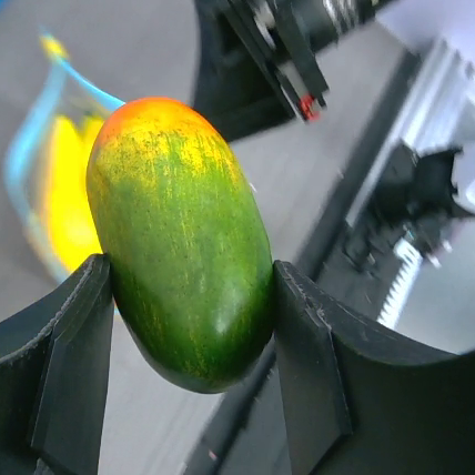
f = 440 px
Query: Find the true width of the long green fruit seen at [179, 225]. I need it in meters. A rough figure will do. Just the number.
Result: 0.05
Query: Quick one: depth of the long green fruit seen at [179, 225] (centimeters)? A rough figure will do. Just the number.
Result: 12
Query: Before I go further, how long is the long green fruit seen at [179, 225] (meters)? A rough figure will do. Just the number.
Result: 0.09
